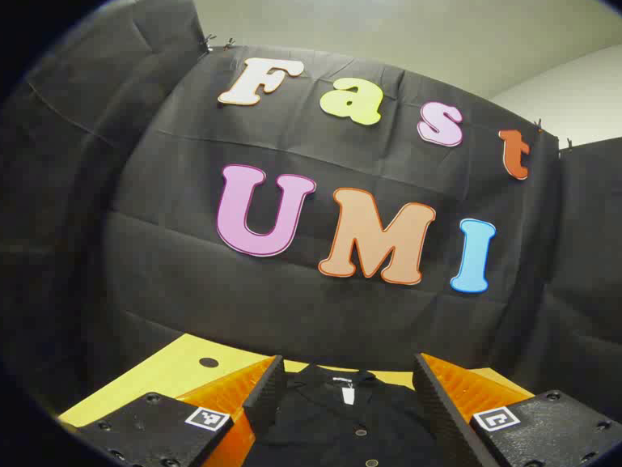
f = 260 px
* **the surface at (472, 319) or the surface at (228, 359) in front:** surface at (228, 359)
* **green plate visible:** No.
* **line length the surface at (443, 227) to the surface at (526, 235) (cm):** 36
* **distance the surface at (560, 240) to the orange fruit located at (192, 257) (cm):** Not in the image.
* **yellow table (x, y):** (171, 374)
